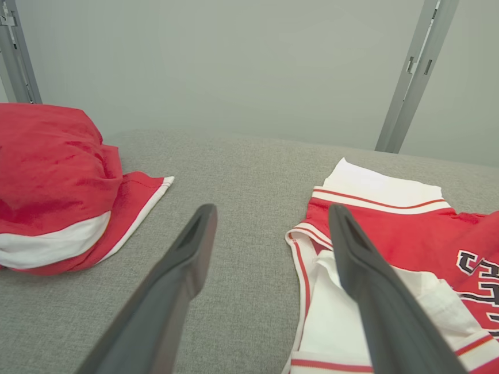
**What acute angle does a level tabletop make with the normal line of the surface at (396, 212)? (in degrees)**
85°

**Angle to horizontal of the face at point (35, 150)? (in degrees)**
29°

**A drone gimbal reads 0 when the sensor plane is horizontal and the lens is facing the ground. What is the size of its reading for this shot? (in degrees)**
52°

